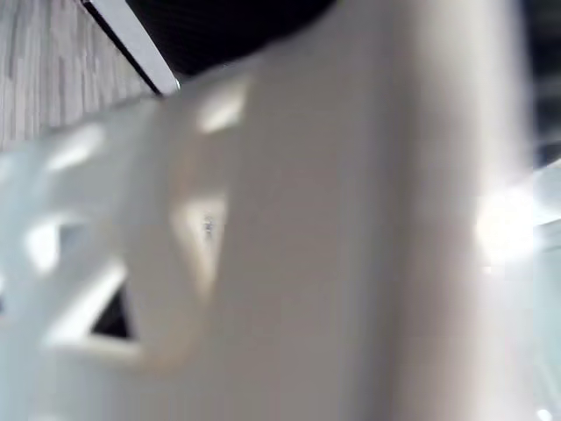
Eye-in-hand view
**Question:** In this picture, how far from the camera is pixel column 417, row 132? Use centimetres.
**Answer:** 12.8 centimetres

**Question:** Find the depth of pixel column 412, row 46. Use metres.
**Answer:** 0.121 metres

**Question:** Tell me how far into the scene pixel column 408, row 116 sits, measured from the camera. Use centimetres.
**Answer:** 12.5 centimetres

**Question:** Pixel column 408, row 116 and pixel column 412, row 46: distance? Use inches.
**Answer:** 1.2 inches

